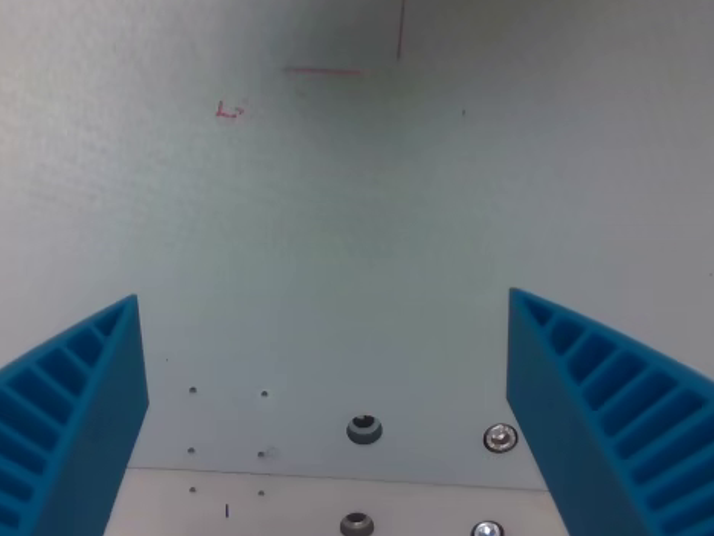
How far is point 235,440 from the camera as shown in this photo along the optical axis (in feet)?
1.218

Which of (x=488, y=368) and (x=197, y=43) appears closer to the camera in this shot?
(x=197, y=43)

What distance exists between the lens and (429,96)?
31.3 centimetres

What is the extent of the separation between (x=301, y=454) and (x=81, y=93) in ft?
0.547

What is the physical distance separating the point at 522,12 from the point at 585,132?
48 mm

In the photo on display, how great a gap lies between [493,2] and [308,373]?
0.505ft

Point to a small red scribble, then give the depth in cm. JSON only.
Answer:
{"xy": [228, 110], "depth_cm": 31.1}

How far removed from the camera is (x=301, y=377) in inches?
14.18

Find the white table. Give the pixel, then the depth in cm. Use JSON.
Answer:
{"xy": [52, 103], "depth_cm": 30.7}

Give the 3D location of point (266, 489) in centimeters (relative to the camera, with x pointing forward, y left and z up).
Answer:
(38.1, 3.7, -9.1)

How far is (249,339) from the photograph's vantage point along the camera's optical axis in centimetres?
35.1

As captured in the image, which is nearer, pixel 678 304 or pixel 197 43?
pixel 197 43

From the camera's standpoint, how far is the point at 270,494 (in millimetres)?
382

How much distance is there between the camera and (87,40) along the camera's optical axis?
0.979 feet

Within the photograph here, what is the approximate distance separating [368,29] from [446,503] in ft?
0.653

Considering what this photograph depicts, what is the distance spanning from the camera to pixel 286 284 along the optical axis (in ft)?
1.123

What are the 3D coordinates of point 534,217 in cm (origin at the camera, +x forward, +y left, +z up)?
(33.5, -6.4, 1.8)

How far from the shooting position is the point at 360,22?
0.985ft
